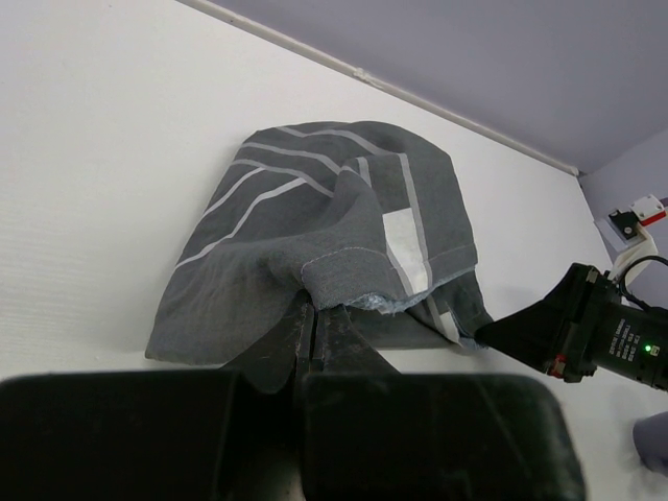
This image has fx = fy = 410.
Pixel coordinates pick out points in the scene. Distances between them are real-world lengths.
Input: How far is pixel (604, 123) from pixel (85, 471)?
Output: 0.859 m
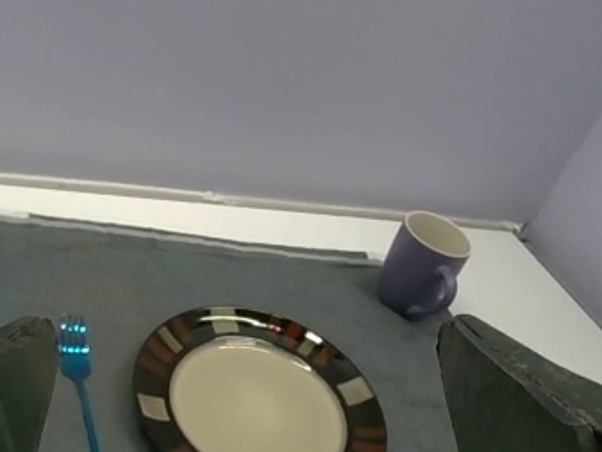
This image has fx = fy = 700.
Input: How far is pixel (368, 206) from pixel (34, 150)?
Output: 0.451 m
